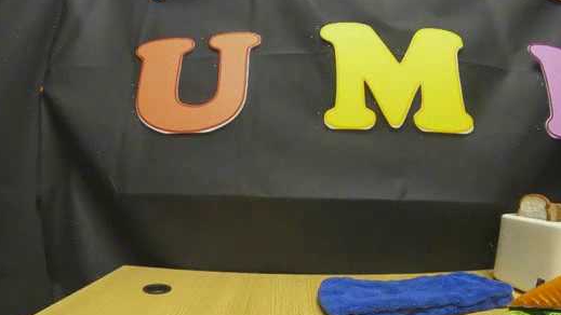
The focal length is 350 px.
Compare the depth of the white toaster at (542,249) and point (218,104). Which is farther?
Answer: point (218,104)
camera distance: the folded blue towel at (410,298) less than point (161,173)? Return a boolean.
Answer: true
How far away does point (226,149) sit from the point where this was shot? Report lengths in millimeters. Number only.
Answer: 743
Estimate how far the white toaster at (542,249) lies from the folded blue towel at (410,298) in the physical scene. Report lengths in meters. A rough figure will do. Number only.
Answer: 0.28
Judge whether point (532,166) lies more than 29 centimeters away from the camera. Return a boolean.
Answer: true
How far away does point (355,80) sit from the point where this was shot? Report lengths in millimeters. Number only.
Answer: 753
